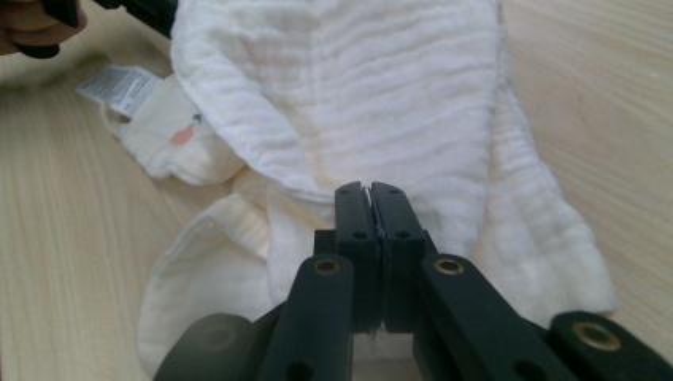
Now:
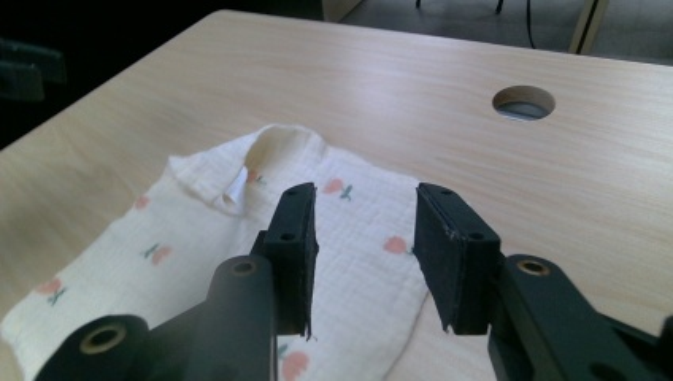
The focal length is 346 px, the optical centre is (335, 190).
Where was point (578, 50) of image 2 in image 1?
out of view
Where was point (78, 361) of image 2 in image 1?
on the gripper
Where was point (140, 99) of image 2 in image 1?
out of view
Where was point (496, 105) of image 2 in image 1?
out of view
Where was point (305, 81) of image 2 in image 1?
out of view
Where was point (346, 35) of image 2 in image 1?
out of view
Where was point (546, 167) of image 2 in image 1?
out of view
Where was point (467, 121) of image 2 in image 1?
out of view
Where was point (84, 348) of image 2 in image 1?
on the gripper
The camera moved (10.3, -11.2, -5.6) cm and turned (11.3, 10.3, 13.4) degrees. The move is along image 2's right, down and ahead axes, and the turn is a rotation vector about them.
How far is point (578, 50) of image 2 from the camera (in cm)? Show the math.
In image 1: out of view, so can't triangulate
Depth ≈ 118.9 cm
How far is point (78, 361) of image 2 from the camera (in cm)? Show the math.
In image 1: it moves with the camera, so can't triangulate
Depth ≈ 5.2 cm
